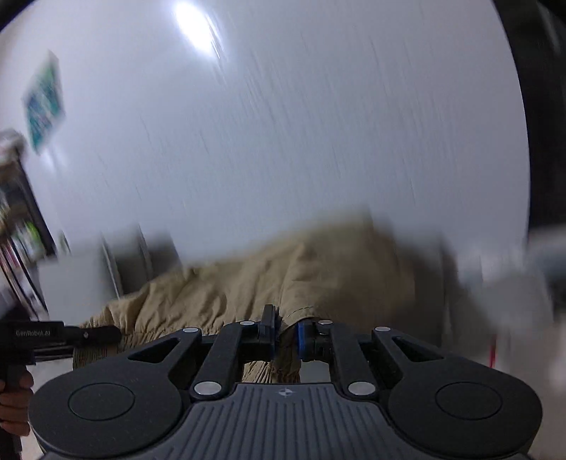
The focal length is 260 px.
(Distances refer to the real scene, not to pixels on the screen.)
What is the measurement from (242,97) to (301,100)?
0.507 ft

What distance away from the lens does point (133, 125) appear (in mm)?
663

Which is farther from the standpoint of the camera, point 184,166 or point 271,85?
point 184,166

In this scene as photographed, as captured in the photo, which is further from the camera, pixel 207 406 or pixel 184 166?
pixel 184 166

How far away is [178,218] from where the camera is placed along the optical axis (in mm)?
791

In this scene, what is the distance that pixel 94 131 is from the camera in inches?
27.23

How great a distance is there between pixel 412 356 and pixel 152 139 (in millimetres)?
839

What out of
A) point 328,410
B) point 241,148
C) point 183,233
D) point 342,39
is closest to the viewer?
point 328,410

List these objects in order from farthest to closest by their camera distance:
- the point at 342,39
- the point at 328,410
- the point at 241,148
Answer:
the point at 241,148
the point at 342,39
the point at 328,410

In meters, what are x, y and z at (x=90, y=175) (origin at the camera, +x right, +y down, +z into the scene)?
(-0.778, -0.278, 0.782)

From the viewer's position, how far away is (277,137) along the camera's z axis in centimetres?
62.8

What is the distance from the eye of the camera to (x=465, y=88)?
462mm

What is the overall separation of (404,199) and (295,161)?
308 mm

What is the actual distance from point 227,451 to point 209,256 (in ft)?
2.742

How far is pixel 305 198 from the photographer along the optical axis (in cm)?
69.5

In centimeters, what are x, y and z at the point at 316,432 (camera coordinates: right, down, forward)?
(0.6, 3.7, 4.2)

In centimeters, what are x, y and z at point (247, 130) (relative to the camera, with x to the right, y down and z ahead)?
(-10.6, -30.3, 63.1)

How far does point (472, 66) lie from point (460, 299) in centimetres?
60.2

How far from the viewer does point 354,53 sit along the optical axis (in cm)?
49.3

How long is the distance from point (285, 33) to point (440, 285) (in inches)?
29.39

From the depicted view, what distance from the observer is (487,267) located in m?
0.494

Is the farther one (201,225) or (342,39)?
(201,225)

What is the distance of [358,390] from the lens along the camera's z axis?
0.053 metres
